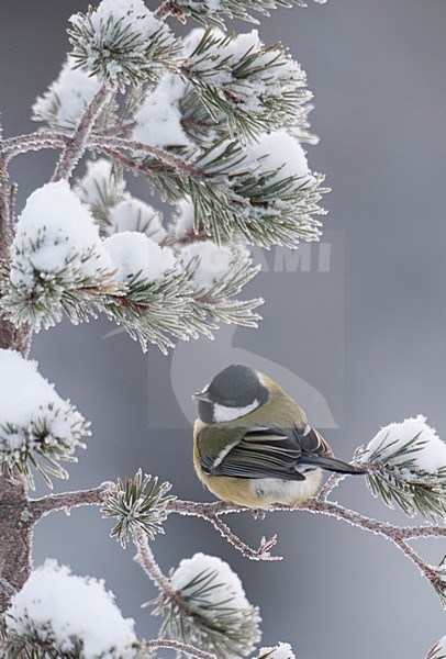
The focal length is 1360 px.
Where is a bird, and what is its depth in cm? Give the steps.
Pixel: (258, 443)
Opposite edges: (199, 392), (313, 493)
Size in pixels = sqrt((313 - 199)**2 + (493 - 392)**2) = 152 px
Physical size ~ 9.2 cm
Depth = focal length * physical size / size in pixels = 1360 * 9.2 / 152 = 82.3 cm
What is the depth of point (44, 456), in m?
0.59
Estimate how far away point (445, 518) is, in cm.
69.5
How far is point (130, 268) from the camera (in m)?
0.63
